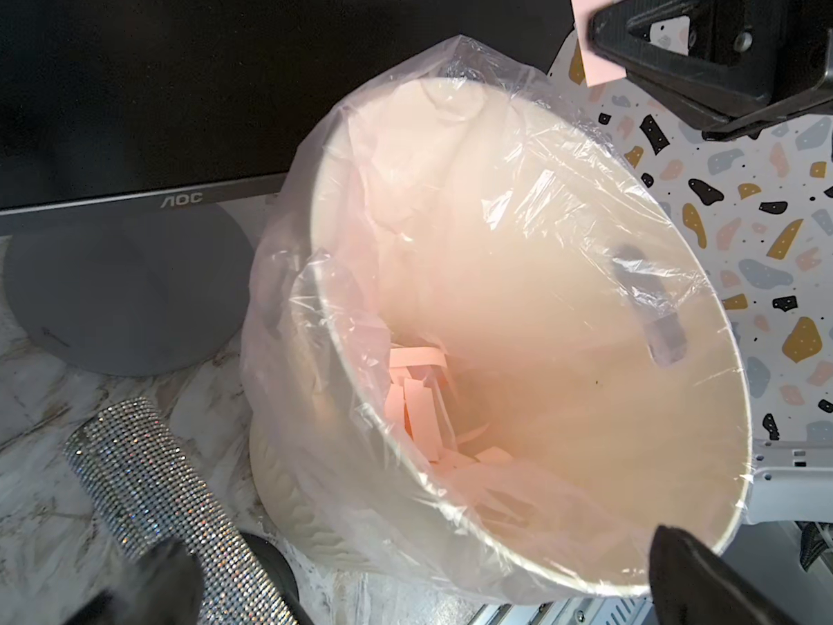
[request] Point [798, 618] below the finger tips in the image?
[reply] Yes.
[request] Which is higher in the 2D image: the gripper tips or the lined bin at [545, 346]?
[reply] In the 2D image, the lined bin at [545, 346] appears higher than the gripper tips.
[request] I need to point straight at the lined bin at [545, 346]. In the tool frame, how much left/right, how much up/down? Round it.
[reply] To line the gripper up with the lined bin at [545, 346] in its own frame, it should move 9 centimeters to the right and 11 centimeters down.
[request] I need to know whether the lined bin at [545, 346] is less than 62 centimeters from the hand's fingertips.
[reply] Yes.
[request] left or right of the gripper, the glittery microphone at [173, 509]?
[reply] Going by the photo, left.
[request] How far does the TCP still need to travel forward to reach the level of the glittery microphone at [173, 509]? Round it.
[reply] 7 centimeters or so.
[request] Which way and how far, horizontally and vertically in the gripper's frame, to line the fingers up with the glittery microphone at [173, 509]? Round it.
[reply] Shift 11 centimeters to the left and 7 centimeters down.
